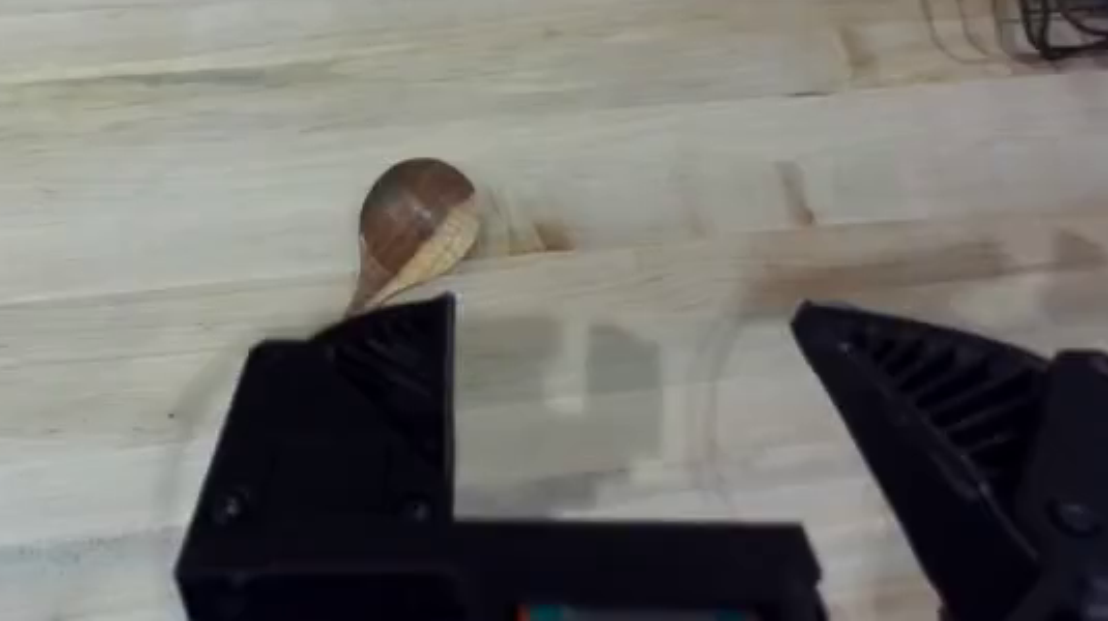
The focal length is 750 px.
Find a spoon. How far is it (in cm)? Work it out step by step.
Location: (419, 220)
Edges: (362, 233), (468, 248)
Apparent size = √((468 - 362)² + (248 - 233)²) = 107 px
True size ≈ 6.6 cm
Distance from the camera = focal length · true size / apparent size = 750 · 6.6 / 107 = 46.3 cm
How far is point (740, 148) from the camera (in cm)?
50.0
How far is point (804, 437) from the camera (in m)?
0.473
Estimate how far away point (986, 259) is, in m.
0.500
